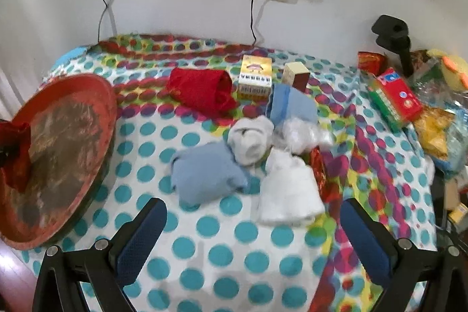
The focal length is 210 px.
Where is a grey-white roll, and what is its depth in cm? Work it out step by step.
Pixel: (250, 140)
Endpoints: (235, 123), (266, 153)
Size in the image = sqrt((266 - 235)^2 + (153 - 123)^2) = 43 px
Actual size ≈ 5.0 cm
Distance = focal length * actual size / size in the image = 210 * 5.0 / 43 = 24.4 cm
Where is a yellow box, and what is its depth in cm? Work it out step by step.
Pixel: (254, 77)
Endpoints: (239, 74), (271, 78)
Size in the image = sqrt((271 - 239)^2 + (78 - 74)^2) = 32 px
Actual size ≈ 5.0 cm
Distance = focal length * actual size / size in the image = 210 * 5.0 / 32 = 32.8 cm
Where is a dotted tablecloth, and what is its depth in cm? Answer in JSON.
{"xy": [220, 248], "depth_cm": 18.6}
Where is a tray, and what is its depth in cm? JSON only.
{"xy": [86, 87], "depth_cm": 28.8}
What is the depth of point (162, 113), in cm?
28.3
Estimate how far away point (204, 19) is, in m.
0.38
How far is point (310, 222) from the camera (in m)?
0.21
